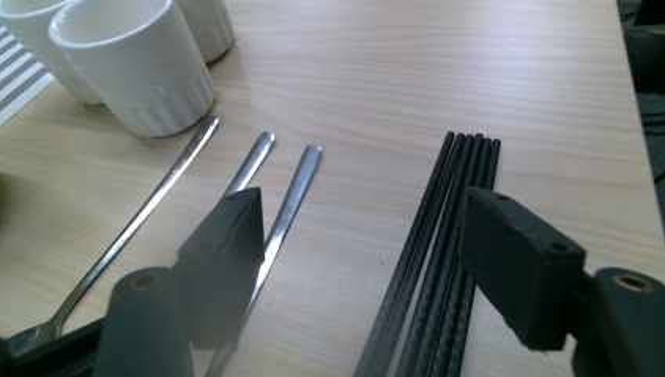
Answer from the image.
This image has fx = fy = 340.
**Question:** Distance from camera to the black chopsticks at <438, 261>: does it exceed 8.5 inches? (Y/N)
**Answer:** N.

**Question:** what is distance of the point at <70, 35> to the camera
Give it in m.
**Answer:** About 0.178 meters.

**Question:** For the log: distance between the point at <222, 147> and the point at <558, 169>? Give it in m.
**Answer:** About 0.186 meters.

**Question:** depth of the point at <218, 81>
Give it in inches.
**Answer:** About 9.6 inches.

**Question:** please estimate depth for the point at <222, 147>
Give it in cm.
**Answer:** About 20.8 centimeters.

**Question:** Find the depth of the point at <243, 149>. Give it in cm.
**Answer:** About 20.5 centimeters.

